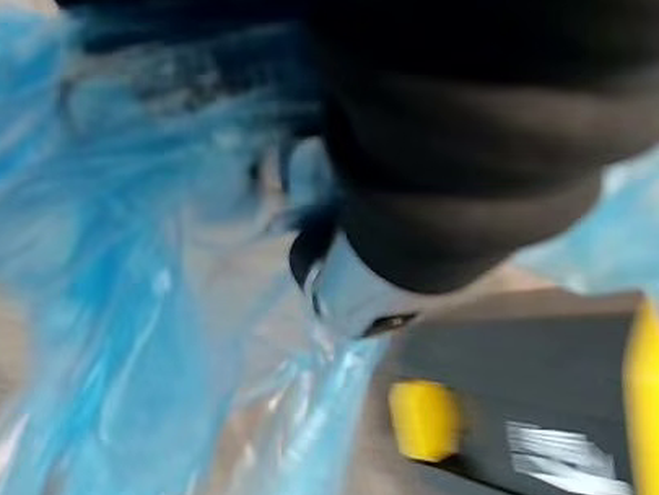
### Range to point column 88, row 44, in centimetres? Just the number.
8.5

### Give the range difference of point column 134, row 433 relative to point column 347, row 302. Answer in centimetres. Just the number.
8.9

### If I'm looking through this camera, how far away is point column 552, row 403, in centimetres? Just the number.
53.6

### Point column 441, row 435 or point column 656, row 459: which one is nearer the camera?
point column 656, row 459

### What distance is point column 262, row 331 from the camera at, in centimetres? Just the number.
18.3

